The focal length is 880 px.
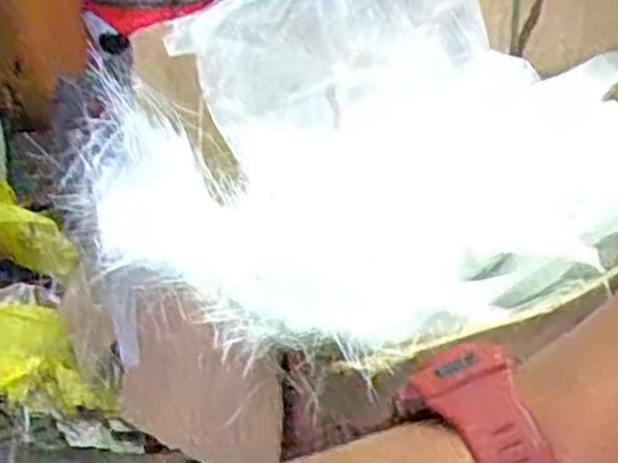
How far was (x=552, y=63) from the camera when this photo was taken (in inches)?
31.07

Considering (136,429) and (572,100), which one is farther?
(572,100)

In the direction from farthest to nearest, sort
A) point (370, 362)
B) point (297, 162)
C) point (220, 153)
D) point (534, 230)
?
point (534, 230) → point (297, 162) → point (220, 153) → point (370, 362)

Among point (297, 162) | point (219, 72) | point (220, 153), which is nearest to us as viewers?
point (220, 153)

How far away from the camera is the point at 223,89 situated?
0.63 meters

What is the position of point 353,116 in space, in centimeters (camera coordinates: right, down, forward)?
(3.7, -9.4, 72.2)

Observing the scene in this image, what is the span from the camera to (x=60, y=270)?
0.75m

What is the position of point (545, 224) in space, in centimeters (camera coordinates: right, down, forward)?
(22.9, -0.7, 85.3)

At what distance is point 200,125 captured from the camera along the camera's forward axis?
550mm

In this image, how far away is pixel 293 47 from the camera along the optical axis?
658mm

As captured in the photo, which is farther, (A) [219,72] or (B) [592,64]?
(B) [592,64]

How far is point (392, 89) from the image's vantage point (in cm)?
74.0

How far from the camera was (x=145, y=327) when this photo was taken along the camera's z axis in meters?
0.56

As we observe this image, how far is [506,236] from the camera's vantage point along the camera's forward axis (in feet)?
2.77

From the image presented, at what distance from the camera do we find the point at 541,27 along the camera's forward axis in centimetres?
78.9

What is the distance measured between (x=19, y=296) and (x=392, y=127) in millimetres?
338

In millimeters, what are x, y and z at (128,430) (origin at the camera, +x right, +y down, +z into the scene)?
(-125, 138, 611)

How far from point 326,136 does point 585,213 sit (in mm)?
263

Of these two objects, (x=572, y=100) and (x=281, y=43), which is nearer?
(x=281, y=43)

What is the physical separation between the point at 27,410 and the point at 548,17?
1.800 ft

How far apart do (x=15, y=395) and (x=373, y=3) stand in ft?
1.34

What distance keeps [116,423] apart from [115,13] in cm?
35.1

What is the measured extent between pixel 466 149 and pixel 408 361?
364 millimetres
